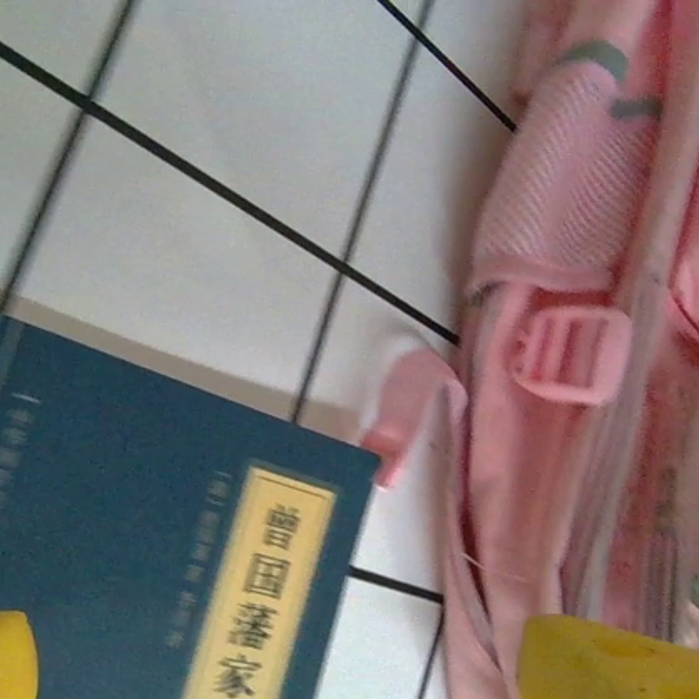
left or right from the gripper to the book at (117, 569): Left
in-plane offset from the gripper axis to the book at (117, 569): 0.042 m left and 0.049 m down
